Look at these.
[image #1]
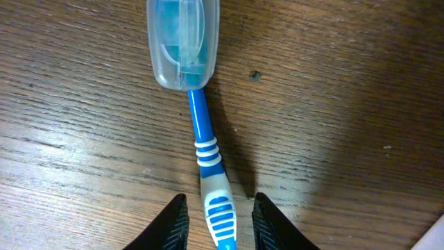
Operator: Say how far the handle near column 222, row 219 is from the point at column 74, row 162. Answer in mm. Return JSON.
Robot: {"result_mm": 70}
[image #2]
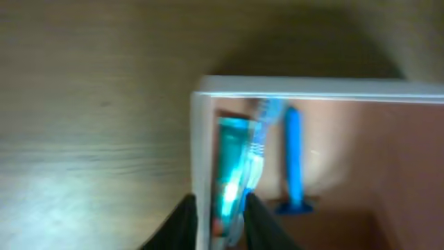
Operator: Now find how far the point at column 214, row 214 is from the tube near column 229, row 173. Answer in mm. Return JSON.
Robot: {"result_mm": 51}
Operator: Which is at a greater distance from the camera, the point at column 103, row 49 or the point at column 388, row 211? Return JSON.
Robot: {"result": "point at column 388, row 211"}
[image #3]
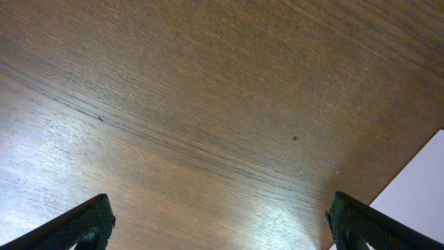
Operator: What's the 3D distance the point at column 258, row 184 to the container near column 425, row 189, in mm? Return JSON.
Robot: {"result_mm": 168}
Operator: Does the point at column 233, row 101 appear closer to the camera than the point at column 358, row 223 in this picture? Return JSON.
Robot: {"result": false}
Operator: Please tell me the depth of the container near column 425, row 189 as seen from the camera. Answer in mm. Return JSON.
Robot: {"result_mm": 226}
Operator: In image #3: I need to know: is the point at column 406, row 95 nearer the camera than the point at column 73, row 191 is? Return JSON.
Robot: {"result": true}
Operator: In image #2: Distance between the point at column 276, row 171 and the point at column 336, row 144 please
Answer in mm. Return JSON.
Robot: {"result_mm": 65}
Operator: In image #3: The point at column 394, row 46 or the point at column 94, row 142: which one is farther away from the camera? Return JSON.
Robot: {"result": "point at column 94, row 142"}
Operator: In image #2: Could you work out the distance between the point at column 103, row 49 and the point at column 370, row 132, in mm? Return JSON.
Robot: {"result_mm": 261}
